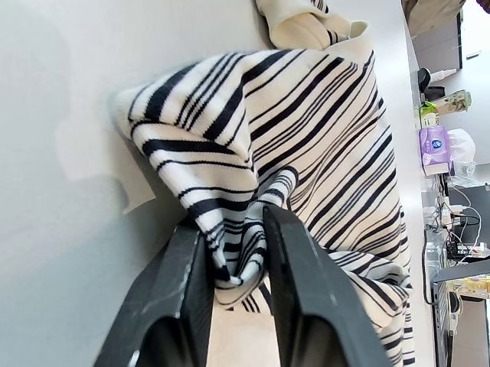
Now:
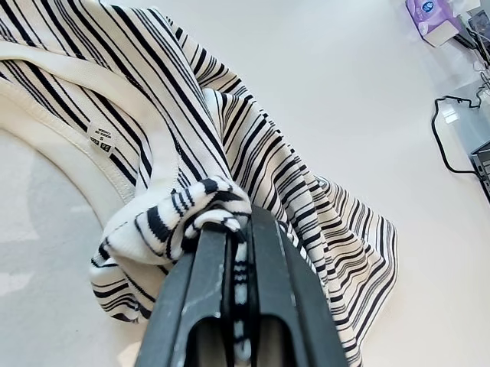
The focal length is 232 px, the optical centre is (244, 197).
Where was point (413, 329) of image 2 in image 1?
out of view
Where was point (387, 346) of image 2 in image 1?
out of view
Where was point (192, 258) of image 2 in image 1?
on the gripper
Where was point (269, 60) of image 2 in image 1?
hidden
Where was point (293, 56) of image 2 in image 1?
hidden
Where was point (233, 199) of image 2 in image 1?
moved
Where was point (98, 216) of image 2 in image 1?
out of view
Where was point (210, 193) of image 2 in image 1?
moved
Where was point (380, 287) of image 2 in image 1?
out of view
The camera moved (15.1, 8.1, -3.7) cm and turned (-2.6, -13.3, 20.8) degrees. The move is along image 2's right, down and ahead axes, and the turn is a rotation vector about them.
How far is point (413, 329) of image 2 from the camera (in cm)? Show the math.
Same point in image 1: out of view, so can't triangulate
Depth ≈ 23.7 cm
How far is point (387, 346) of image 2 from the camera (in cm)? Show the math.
Same point in image 1: out of view, so can't triangulate
Depth ≈ 21.2 cm
